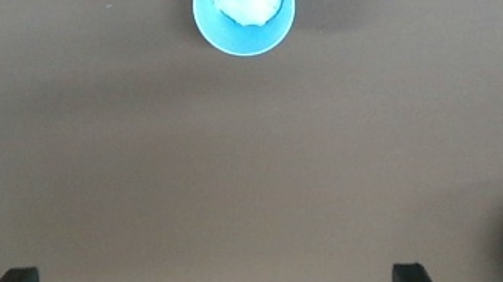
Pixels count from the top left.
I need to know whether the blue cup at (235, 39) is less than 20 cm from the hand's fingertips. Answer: Nope.
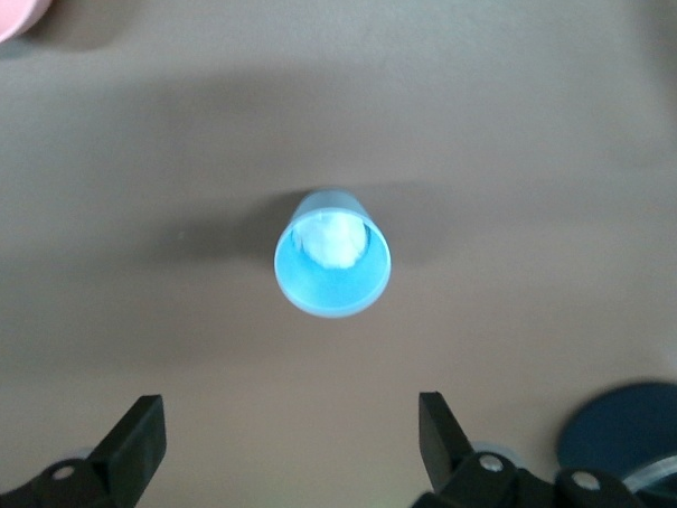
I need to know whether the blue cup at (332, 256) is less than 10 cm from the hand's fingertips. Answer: Nope.
